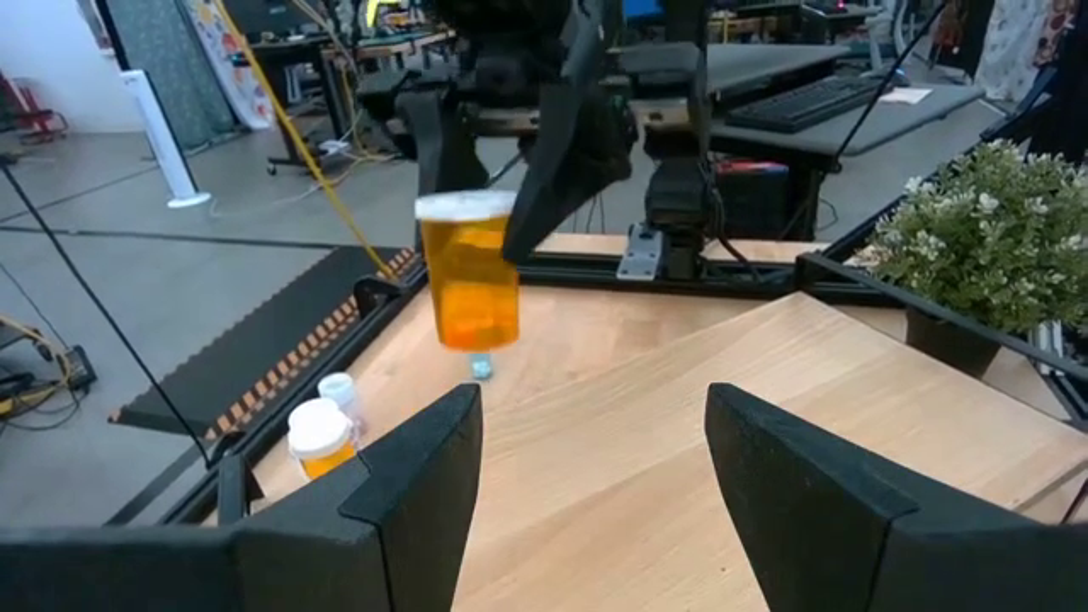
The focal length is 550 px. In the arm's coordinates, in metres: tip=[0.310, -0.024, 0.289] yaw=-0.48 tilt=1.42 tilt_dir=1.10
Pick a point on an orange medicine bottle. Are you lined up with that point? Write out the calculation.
Orange medicine bottle: at (471, 281)
Where the gripper would land if lowered vertically: below the picture
Offset right in the picture ≈ -0.046 m
Offset up in the picture ≈ 0.125 m
Picture right, in the arm's axes = (cos(yaw), sin(yaw)) = (cos(-0.48), sin(-0.48)) = (0.887, -0.462)
Picture up, in the arm's axes = (-sin(yaw), cos(yaw)) = (0.462, 0.887)
Move = offset right · picture right + offset up · picture up = -0.046 · (0.887, -0.462) + 0.125 · (0.462, 0.887) = (0.017, 0.132) m
Goal = tip + move = (0.310, -0.024) + (0.017, 0.132) = (0.327, 0.108) m
Length of the move = √(0.017² + 0.132²) = 0.133 m
Lined up (within 0.02 m)? 0.133 ≥ 0.02, so no
